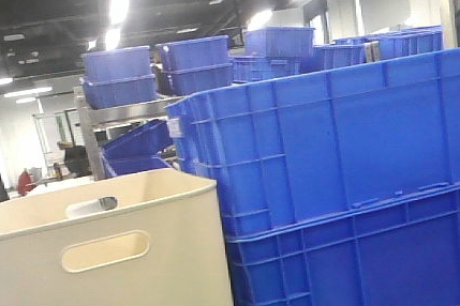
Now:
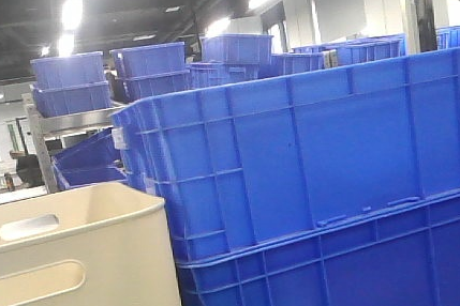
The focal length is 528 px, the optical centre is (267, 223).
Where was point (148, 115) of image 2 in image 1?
[203, 106]
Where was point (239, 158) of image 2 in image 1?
[282, 145]
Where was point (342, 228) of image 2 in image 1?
[375, 210]
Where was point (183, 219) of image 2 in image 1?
[232, 199]
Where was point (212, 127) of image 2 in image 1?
[259, 117]
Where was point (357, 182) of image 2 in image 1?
[390, 168]
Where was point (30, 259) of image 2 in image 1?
[104, 229]
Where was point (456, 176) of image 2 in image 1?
out of view
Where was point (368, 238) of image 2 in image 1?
[399, 219]
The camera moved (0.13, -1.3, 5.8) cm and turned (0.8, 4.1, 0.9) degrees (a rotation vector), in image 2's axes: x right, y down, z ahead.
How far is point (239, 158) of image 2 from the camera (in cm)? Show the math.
Match in image 1: (282, 145)
Lens distortion: small
With the camera's turn undone = (282, 145) rotated by (-0.8, -4.1, -0.9) degrees = (243, 153)
Shift in y = 153 - 158 = -5 px, too small to triangulate
Estimated depth ≈ 49.9 cm
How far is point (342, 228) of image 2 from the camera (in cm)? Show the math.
Match in image 1: (375, 210)
Lens distortion: small
With the camera's turn undone = (375, 210) rotated by (-0.8, -4.1, -0.9) degrees = (336, 216)
Shift in y = 216 - 228 = -12 px
Pixels from centre = 216 - 223 = -7 px
Depth = (focal length × move down - pixels from centre × move ahead) / shift = (528 × (-1.3) - (-7) × 5.8) / (-12) = (-686.4 - (-40.6)) / (-12) = -645.8 / (-12) = 53.8 cm
